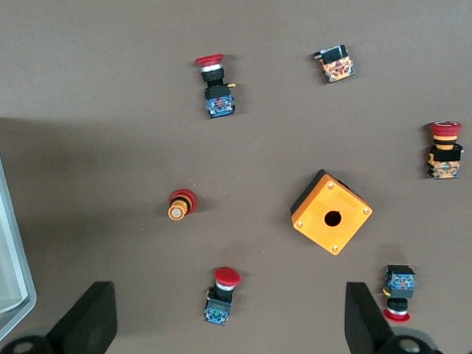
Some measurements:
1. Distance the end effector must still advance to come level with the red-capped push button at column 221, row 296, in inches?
Roughly 15.4 inches.
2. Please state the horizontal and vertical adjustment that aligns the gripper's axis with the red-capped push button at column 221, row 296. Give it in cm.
Move the gripper 5.1 centimetres left and 16.8 centimetres down.
